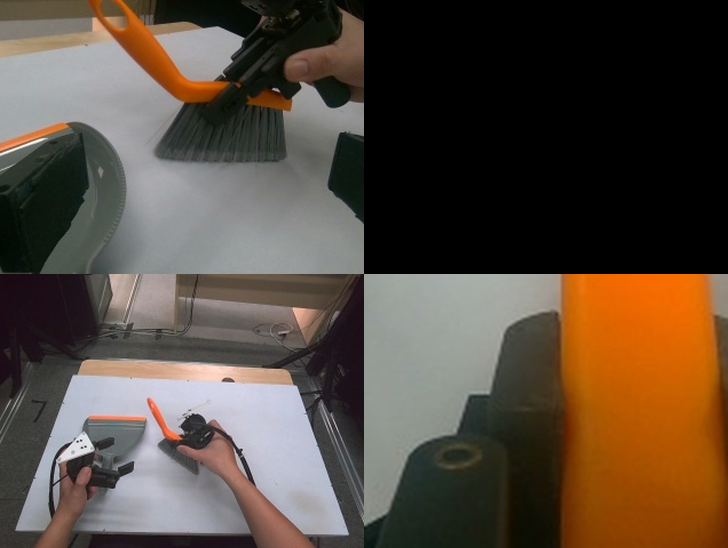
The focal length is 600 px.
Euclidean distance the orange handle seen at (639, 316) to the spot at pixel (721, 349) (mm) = 15
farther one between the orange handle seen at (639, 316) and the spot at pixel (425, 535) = orange handle seen at (639, 316)
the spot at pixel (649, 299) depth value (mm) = 85
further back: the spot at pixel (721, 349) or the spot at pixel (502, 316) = spot at pixel (502, 316)
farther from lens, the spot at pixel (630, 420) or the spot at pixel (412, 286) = spot at pixel (412, 286)
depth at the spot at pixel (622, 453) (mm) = 79
